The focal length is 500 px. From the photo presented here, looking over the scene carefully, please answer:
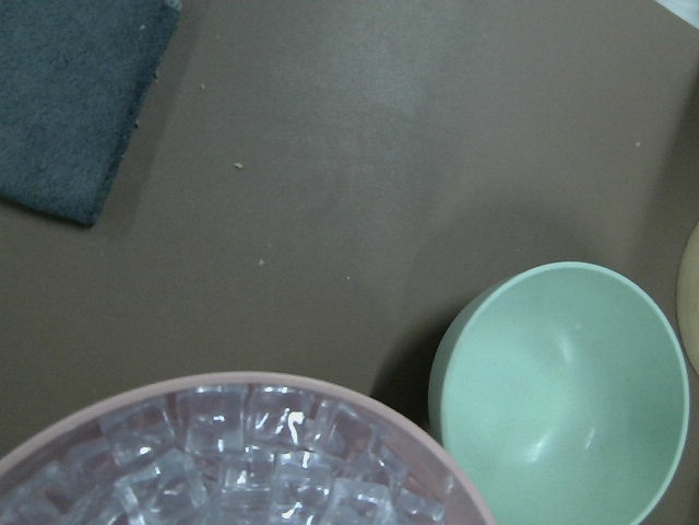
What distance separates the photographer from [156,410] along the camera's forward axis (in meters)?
0.187

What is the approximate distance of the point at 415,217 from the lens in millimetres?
278

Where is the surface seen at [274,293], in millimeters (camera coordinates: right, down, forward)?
(-39, 17, 257)

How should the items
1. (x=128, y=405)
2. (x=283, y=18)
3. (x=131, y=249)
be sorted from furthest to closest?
1. (x=283, y=18)
2. (x=131, y=249)
3. (x=128, y=405)

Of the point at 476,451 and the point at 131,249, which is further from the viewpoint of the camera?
the point at 476,451

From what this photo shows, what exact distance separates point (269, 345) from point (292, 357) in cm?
1.3

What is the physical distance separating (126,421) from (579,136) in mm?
287

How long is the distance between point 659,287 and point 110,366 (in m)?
0.319

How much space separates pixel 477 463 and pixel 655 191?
204 millimetres

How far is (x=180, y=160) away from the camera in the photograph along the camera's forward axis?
0.247 m

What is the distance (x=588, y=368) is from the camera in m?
0.283

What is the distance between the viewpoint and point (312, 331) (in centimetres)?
26.1

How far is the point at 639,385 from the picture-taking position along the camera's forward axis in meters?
0.265

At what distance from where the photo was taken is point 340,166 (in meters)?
0.268

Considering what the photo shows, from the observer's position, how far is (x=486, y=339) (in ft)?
0.917

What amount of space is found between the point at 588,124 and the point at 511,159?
0.059m

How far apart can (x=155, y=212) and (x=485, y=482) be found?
0.217m

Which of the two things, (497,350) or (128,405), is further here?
(497,350)

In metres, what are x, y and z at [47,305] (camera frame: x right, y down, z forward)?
(-0.138, 0.020, 0.230)

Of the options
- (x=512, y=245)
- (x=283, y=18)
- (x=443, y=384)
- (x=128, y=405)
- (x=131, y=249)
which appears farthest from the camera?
(x=512, y=245)

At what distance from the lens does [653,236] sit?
319mm

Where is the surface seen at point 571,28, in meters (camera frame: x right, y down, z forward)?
(0.135, -0.142, 0.309)
